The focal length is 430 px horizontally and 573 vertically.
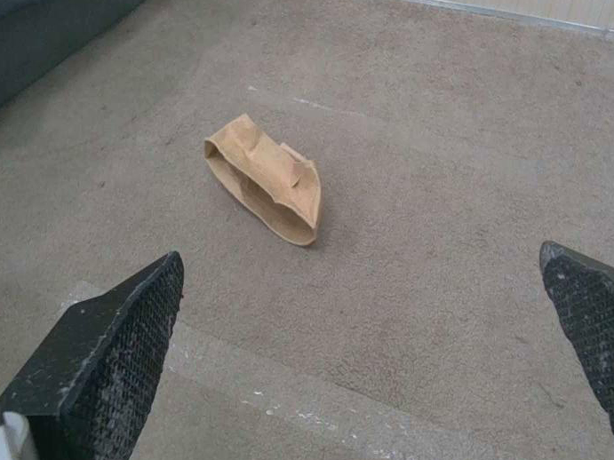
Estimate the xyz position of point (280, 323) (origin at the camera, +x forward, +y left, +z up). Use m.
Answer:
(0.496, 0.031, -0.082)

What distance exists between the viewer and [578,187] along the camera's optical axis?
2.025ft

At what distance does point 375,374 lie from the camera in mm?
453

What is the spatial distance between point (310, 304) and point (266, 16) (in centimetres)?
64.3

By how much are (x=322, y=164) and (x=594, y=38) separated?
26.08 inches

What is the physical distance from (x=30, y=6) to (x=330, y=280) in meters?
0.68

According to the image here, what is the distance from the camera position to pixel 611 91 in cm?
76.9

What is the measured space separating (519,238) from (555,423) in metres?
0.21

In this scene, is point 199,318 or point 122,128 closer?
point 199,318

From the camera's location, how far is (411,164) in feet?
2.17

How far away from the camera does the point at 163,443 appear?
0.41 m

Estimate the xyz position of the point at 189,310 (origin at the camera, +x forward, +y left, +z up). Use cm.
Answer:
(51.2, 13.9, -7.2)

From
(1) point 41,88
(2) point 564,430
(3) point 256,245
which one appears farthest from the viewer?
(1) point 41,88

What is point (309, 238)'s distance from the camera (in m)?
0.56

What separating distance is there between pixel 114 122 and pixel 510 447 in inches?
27.80

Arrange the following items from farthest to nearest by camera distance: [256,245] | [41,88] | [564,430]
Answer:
1. [41,88]
2. [256,245]
3. [564,430]

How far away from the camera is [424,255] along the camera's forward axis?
0.55 meters

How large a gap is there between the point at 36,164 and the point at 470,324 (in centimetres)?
67.1

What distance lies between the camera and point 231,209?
0.61 m

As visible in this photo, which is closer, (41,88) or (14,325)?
(14,325)

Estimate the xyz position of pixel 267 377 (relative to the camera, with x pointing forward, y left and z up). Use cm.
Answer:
(45.6, 4.3, -11.9)

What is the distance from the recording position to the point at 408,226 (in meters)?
0.58

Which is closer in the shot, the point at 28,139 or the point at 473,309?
the point at 473,309
